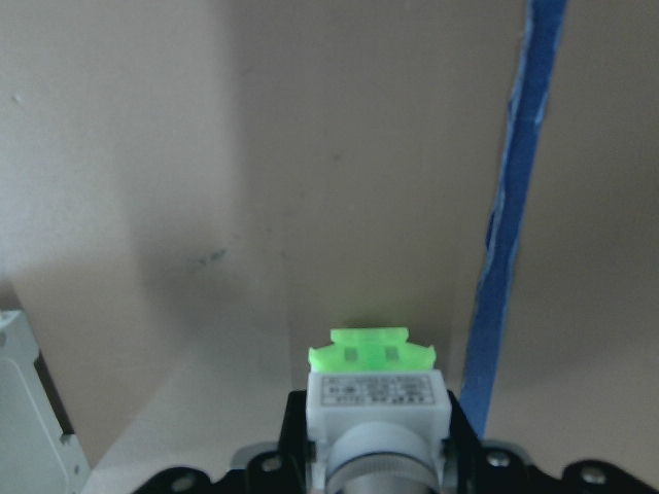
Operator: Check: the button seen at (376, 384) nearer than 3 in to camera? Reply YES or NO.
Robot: NO.
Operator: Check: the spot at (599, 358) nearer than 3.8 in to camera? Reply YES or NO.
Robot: NO.
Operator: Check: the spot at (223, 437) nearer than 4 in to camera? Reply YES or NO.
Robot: NO.
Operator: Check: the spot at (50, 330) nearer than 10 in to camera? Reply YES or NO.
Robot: YES.
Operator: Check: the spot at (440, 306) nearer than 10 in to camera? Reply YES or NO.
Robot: YES.
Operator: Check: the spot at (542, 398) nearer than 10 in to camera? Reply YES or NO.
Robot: YES.
